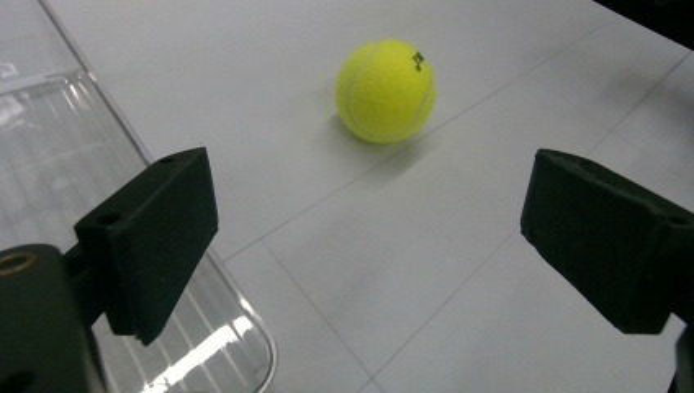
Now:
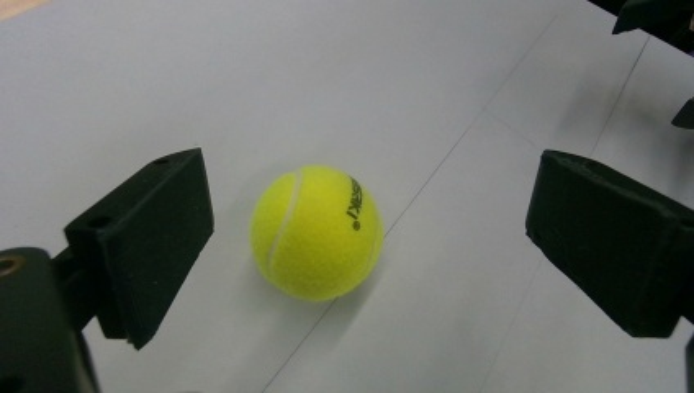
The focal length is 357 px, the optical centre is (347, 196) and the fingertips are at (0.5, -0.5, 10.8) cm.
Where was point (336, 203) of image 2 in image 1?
[405, 51]
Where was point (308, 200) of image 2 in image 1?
[383, 49]
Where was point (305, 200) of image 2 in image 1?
[380, 49]
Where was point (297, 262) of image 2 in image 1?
[372, 83]
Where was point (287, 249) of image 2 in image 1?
[365, 74]
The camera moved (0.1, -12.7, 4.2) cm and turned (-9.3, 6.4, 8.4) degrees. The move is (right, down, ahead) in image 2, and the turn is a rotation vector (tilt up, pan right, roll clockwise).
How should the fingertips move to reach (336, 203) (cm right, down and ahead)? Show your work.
Match in image 1: (405, 51)
Lens distortion: small
Corrected for the turn = (405, 51) rotated by (9.3, -6.4, -8.4) degrees = (340, -25)
Disparity in y = -25 - 203 = -228 px
Pixels from centre = -25 - 196 = -221 px
Depth = (focal length × move down - pixels from centre × move ahead) / disparity = (357 × (-12.7) - (-221) × 4.2) / (-228) = (-4533.9 - (-928.2)) / (-228) = -3605.7 / (-228) = 15.8 cm
Right of the camera = (x - centre x) × depth / focal length = (336 - 347) × 15.8 / 357 = -0.5 cm
Down from the camera = (y - centre y) × depth / focal length = (203 - 196) × 15.8 / 357 = 0.3 cm
Offset = (right, down, depth) - fingertips = (-0.5, 0.3, 15.8) - (0.5, -0.5, 10.8) = (-1.0, 0.8, 5.0) cm
Between the fingers? no
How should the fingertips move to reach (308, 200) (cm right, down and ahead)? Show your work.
Match in image 1: (383, 49)
Lens distortion: small
Corrected for the turn = (383, 49) rotated by (9.3, -6.4, -8.4) degrees = (316, -25)
Disparity in y = -25 - 200 = -225 px
Pixels from centre = -25 - 196 = -221 px
Depth = (focal length × move down - pixels from centre × move ahead) / disparity = (357 × (-12.7) - (-221) × 4.2) / (-225) = (-4533.9 - (-928.2)) / (-225) = -3605.7 / (-225) = 16.0 cm
Right of the camera = (x - centre x) × depth / focal length = (308 - 347) × 16.0 / 357 = -1.7 cm
Down from the camera = (y - centre y) × depth / focal length = (200 - 196) × 16.0 / 357 = 0.2 cm
Offset = (right, down, depth) - fingertips = (-1.7, 0.2, 16.0) - (0.5, -0.5, 10.8) = (-2.2, 0.7, 5.2) cm
Between the fingers? no
